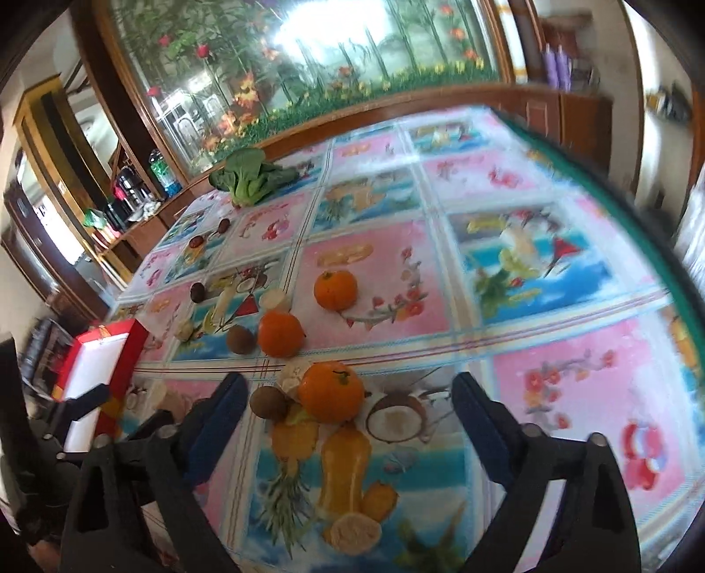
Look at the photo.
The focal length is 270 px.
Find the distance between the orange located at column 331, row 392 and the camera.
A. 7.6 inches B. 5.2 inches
B.
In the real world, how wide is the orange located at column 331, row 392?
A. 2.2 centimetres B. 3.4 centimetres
B.
